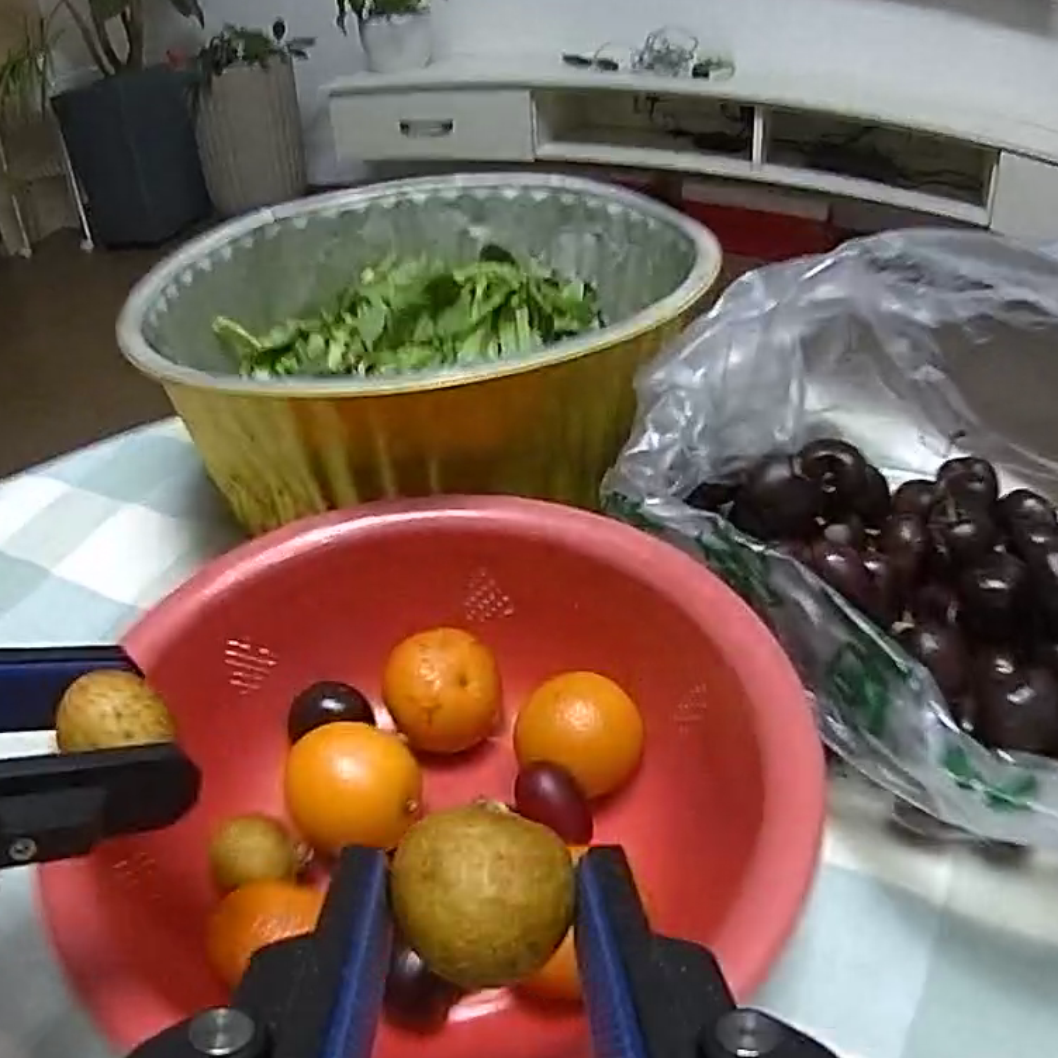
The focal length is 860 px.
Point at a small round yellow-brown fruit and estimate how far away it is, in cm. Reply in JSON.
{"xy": [479, 880], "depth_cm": 11.3}
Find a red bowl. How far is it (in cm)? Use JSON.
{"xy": [722, 816], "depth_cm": 20.7}
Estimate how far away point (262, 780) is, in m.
0.262
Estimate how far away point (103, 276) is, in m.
2.041
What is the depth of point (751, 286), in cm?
25.9
